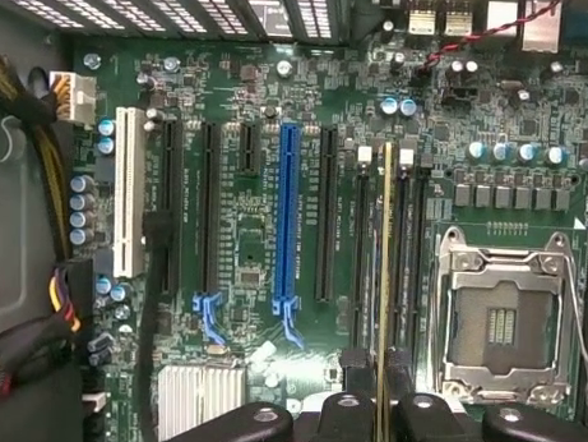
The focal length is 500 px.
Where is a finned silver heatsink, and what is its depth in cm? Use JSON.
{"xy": [194, 394], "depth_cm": 26.7}
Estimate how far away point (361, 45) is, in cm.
26.2
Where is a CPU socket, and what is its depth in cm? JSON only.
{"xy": [500, 314], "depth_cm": 26.7}
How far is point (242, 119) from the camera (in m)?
0.264
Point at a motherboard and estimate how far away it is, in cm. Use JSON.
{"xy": [452, 212], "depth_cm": 26.7}
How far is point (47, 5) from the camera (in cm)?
21.4
